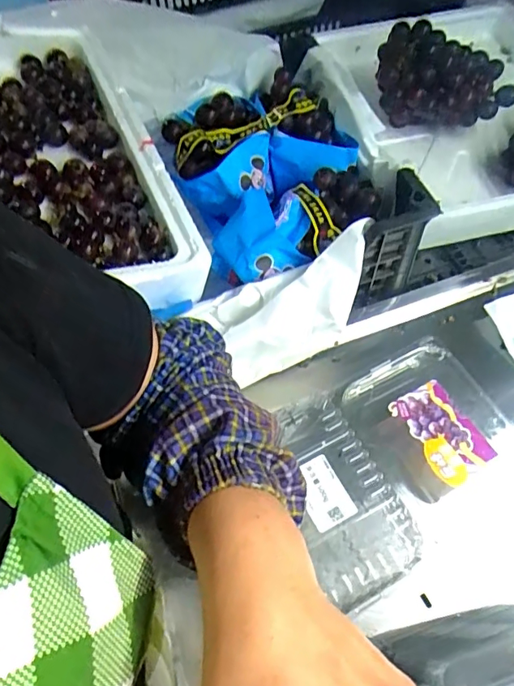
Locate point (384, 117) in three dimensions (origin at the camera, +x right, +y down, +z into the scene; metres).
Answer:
(0.189, -0.335, 0.738)

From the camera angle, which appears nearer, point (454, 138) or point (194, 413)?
point (194, 413)

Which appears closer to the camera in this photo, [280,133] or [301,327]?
[301,327]

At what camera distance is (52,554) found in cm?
22.7

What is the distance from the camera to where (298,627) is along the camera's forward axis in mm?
222

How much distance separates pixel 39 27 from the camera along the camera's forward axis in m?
0.625

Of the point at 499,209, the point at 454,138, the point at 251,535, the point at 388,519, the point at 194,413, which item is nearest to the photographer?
the point at 251,535

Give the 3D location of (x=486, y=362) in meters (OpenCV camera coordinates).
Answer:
(0.272, 0.024, 0.592)

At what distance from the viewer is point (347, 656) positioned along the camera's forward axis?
0.733ft

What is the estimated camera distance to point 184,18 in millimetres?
667

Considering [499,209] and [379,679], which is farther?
[499,209]

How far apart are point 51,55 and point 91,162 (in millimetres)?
174

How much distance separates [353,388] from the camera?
0.593 meters

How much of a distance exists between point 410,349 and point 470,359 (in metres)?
0.071

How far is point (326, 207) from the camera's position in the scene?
0.566m

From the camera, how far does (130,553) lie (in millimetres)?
265

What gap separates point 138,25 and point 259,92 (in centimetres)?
21.1

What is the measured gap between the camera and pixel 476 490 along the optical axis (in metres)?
0.545

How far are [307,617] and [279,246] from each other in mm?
372

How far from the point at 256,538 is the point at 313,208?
39.5cm

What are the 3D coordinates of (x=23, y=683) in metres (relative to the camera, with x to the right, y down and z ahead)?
(-0.096, 0.141, 0.205)

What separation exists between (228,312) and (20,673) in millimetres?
355

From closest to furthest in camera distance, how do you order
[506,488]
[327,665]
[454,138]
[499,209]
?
1. [327,665]
2. [506,488]
3. [499,209]
4. [454,138]
